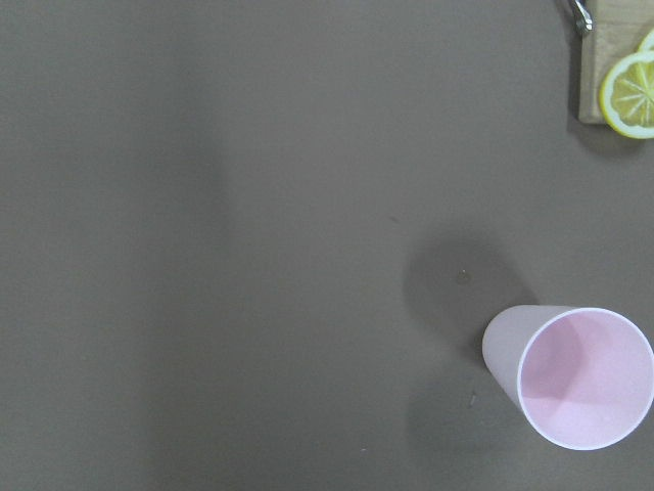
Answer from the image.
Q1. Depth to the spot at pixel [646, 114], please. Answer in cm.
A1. 32 centimetres

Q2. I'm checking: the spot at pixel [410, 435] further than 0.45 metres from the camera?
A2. no

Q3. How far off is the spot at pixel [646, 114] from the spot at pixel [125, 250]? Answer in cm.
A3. 36 centimetres

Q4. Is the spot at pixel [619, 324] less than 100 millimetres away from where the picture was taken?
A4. no

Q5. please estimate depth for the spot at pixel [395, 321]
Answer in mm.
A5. 330 millimetres

